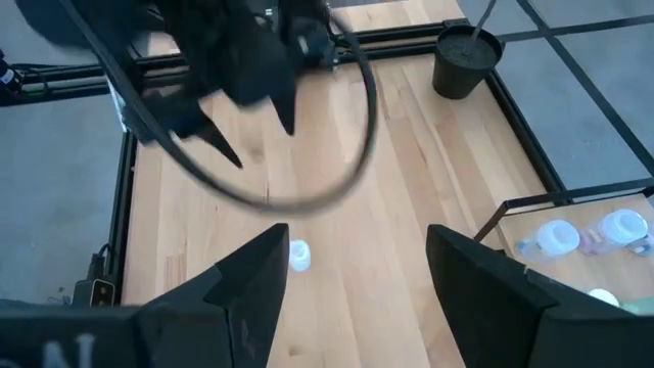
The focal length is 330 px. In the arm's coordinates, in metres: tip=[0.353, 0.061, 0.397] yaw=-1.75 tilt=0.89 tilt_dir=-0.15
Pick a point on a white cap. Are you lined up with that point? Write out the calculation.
White cap: at (557, 234)
Where the gripper would land if lowered straight down: (341, 340)
Error right in the picture ≈ 0.213 m
Error up in the picture ≈ 0.079 m
Picture right, in the arm's axes = (cos(yaw), sin(yaw)) = (cos(-1.75), sin(-1.75)) = (-0.178, -0.984)
Picture up, in the arm's axes = (-sin(yaw), cos(yaw)) = (0.984, -0.178)
Move = error right × picture right + error up × picture up = 0.213 × (-0.178, -0.984) + 0.079 × (0.984, -0.178) = (0.040, -0.224) m
New position = tip + move = (0.353, 0.061) + (0.040, -0.224) = (0.393, -0.163) m
Distance to move = √(0.040² + (-0.224)²) = 0.228 m
Lined up (within 0.02 m)? 0.228 ≥ 0.02, so no
